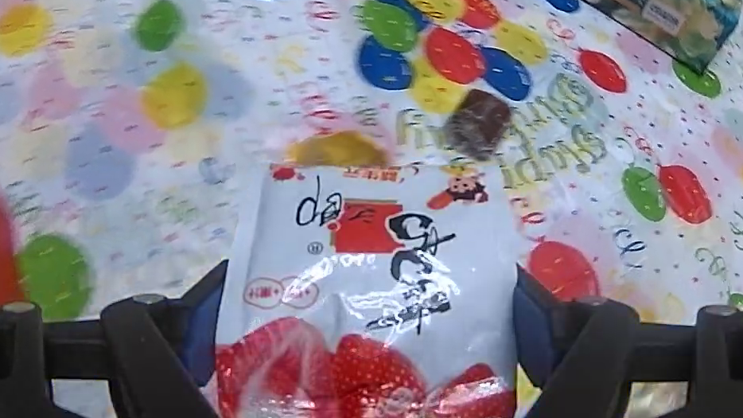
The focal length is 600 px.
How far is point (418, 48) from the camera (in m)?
0.41
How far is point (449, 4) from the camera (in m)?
0.44
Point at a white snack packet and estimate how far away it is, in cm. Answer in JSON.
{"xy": [371, 269], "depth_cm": 12.6}
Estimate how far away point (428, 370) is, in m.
0.12
